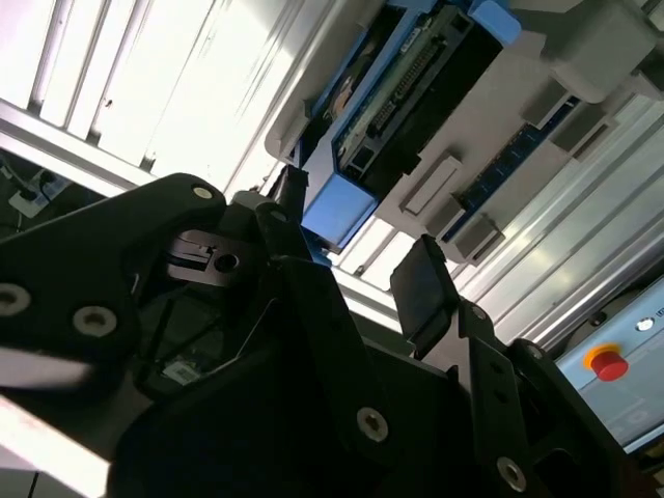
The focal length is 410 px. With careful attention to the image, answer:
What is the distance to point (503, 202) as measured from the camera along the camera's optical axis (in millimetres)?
339

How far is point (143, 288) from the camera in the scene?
0.298 feet

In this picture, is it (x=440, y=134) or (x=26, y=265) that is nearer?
(x=26, y=265)

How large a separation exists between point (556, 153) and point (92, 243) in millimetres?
336

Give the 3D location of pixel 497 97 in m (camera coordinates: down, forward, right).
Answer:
(-0.107, 0.293, 0.120)

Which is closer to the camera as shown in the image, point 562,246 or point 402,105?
point 402,105

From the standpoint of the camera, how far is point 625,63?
0.15m

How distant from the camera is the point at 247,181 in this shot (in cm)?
32.4

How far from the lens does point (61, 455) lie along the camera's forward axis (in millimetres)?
57

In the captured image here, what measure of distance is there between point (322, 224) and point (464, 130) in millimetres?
188

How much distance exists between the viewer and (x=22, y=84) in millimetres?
273

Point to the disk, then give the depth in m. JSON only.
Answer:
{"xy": [405, 84], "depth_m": 0.144}

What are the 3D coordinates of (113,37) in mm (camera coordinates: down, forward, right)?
(-135, 263, -140)

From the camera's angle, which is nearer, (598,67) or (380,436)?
(380,436)

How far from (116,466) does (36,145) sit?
322mm

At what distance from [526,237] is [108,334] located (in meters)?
0.37

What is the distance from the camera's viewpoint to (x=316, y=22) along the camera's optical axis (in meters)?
0.27

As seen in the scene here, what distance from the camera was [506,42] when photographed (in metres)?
0.13
